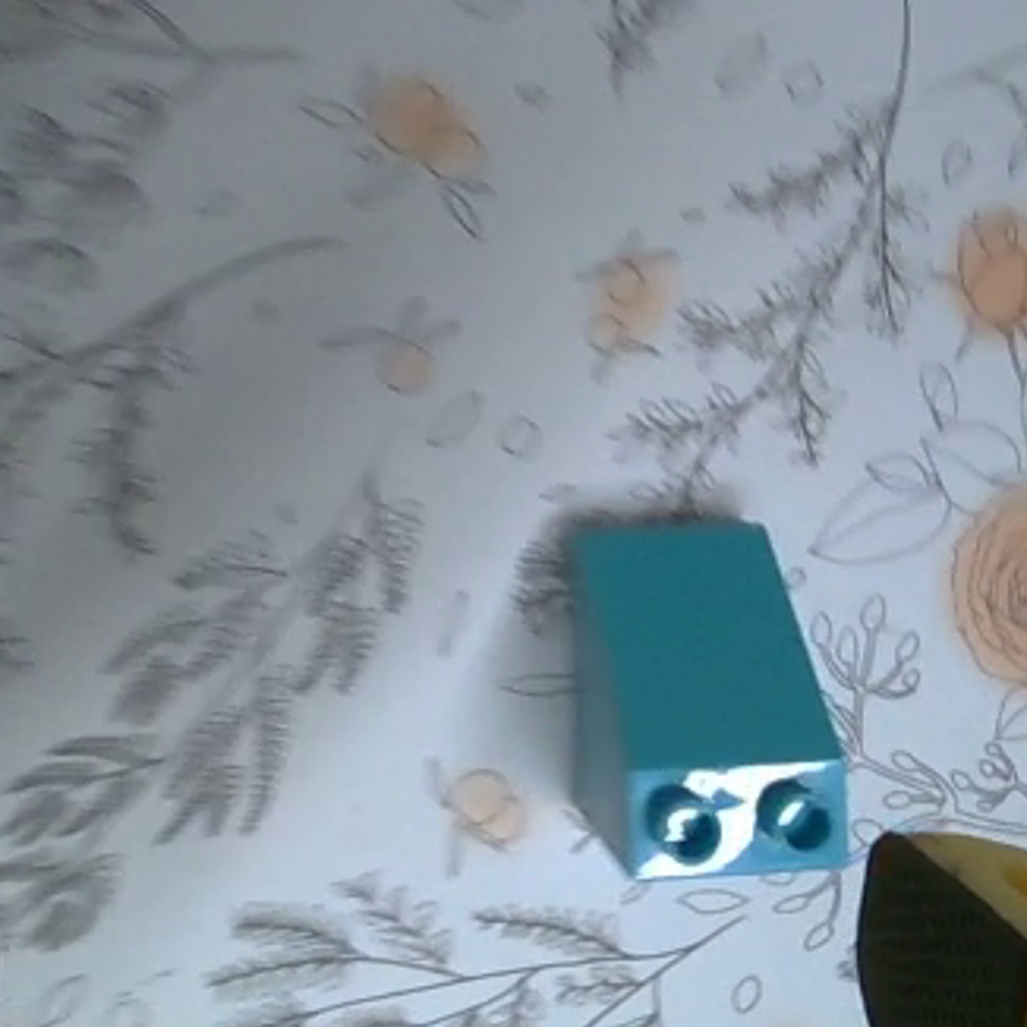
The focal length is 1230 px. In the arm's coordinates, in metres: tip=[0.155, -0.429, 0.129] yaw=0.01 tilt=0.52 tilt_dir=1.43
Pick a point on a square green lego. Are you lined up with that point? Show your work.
Square green lego: pixel (707, 763)
Spot straight below the gripper: (364, 694)
Offset right in the picture ≈ 0.045 m
Offset up in the picture ≈ -0.005 m
Picture right, in the arm's axes = (cos(yaw), sin(yaw)) = (cos(0.01), sin(0.01)) = (1.000, 0.010)
Picture up, in the arm's axes = (-sin(yaw), cos(yaw)) = (-0.010, 1.000)
Move = offset right * picture right + offset up * picture up = 0.045 * (1.000, 0.010) + (-0.005) * (-0.010, 1.000) = (0.045, -0.005) m
Goal = tip + move = (0.155, -0.429) + (0.045, -0.005) = (0.200, -0.434) m
Length of the move = sqrt(0.045^2 + (-0.005)^2) = 0.045 m
Lined up (within 0.02 m)? 0.045 >= 0.02, so no
